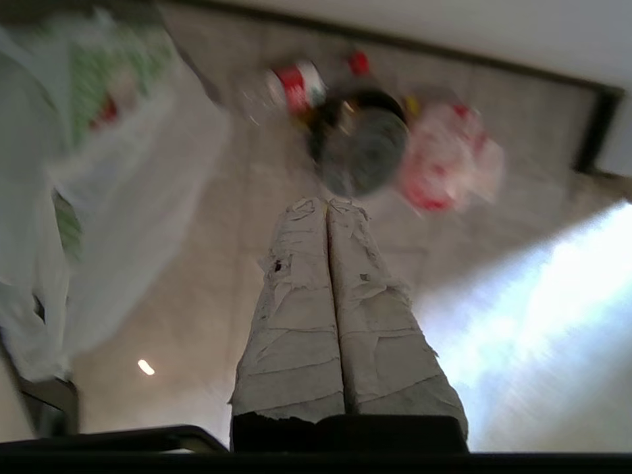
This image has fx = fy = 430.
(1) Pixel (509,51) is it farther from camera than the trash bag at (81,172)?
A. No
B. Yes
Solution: B
